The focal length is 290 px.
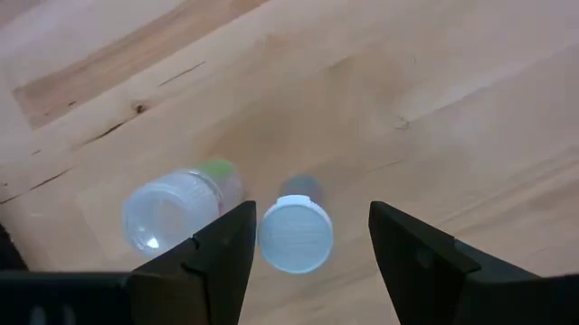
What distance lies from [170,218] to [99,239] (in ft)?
0.351

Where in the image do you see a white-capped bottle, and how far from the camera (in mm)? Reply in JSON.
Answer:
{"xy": [296, 236], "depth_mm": 105}

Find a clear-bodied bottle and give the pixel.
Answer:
(174,209)

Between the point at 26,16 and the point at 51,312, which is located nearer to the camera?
the point at 51,312

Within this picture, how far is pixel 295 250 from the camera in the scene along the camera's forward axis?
0.346 feet

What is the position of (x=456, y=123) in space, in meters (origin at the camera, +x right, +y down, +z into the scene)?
(0.088, -0.022, 0.155)

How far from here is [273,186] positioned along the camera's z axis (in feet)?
0.549

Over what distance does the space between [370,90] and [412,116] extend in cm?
2.6

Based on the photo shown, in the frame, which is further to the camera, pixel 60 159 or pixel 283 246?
pixel 60 159

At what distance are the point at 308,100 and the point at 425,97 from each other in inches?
2.43

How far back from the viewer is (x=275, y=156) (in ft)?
0.542

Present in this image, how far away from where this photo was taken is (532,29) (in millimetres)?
145

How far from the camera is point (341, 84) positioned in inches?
6.18

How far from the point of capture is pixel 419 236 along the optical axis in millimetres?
75

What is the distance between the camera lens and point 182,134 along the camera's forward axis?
0.550ft

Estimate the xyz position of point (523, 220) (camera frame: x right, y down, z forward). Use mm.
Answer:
(127, 31, 158)

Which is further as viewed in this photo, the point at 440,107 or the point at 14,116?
the point at 14,116

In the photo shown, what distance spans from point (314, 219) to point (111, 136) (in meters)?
0.138

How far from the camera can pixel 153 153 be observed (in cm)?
17.1
